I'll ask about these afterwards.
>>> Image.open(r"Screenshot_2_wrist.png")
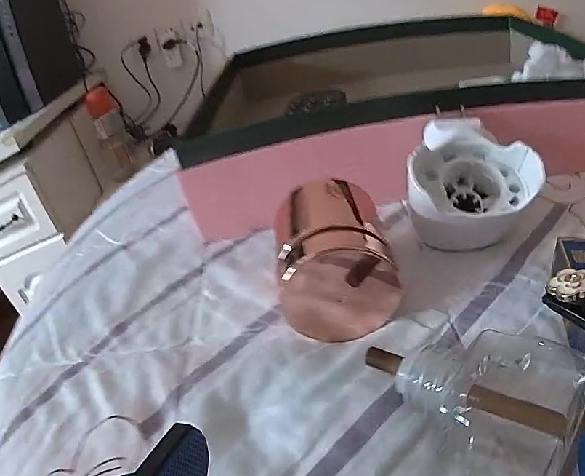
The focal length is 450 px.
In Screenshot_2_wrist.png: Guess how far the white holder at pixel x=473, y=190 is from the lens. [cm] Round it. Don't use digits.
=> Eighteen centimetres
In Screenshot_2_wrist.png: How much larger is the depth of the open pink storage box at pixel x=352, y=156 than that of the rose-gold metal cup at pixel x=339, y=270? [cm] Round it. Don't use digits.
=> Seven centimetres
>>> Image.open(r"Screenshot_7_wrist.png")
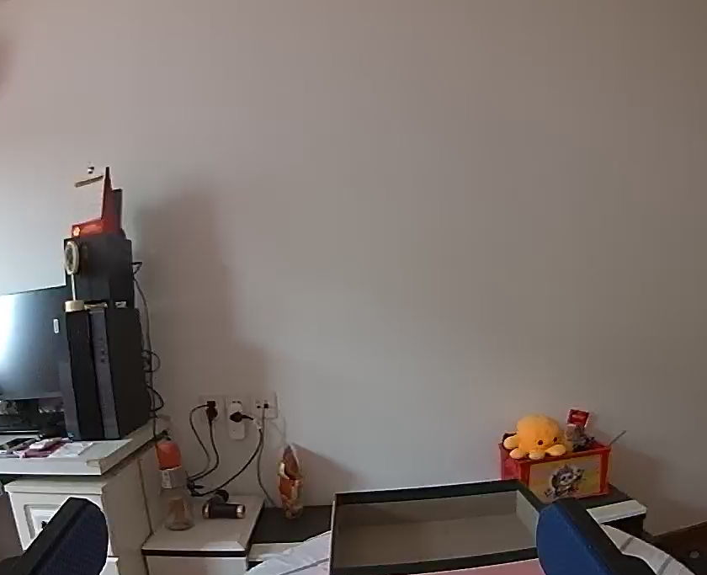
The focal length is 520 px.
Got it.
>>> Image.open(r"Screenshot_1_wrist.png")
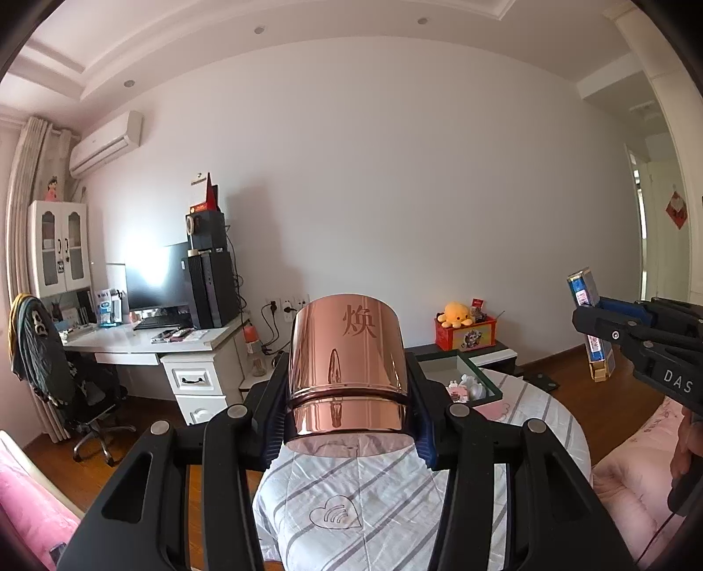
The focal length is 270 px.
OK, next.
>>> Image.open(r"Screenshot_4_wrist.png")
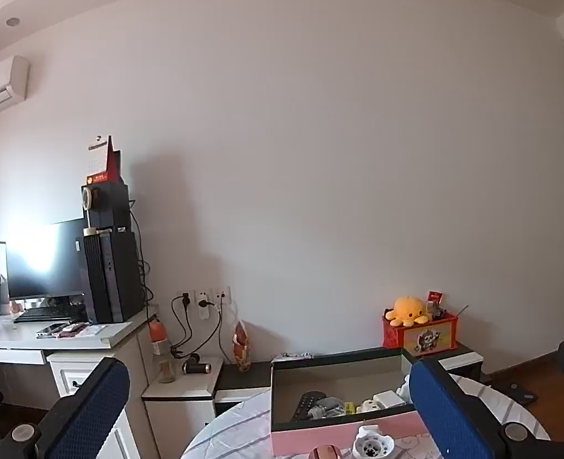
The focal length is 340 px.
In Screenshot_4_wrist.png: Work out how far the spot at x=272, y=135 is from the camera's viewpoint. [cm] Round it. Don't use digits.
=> One hundred fifty-eight centimetres
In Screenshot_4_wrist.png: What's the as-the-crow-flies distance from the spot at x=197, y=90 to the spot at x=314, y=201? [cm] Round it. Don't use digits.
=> Eighty-one centimetres
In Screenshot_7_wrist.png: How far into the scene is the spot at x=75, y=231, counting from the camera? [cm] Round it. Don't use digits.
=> One hundred thirty-seven centimetres
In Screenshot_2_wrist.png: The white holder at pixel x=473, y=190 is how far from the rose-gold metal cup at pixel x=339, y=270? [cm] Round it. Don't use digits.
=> Eight centimetres
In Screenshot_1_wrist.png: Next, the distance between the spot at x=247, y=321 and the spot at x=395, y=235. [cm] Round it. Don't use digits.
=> Ninety-eight centimetres
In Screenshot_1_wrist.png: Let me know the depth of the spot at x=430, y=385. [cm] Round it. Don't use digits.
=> Nine centimetres
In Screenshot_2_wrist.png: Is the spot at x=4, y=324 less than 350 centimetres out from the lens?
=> Yes
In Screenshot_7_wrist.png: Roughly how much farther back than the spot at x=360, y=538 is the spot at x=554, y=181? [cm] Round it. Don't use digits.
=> One hundred six centimetres
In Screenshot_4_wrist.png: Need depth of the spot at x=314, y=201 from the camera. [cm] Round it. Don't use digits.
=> One hundred fifty-eight centimetres
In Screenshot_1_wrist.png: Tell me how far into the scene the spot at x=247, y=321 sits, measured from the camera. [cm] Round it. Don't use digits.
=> One hundred forty-seven centimetres
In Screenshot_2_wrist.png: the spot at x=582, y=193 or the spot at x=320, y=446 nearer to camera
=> The spot at x=320, y=446
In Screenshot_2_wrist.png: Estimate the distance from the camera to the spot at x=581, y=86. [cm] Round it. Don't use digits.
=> Nineteen centimetres
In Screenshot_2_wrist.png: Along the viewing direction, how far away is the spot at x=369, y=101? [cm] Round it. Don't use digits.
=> Twenty-one centimetres
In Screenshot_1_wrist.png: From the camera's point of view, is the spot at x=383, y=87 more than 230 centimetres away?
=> No
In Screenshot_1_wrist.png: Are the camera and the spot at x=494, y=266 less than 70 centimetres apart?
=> No
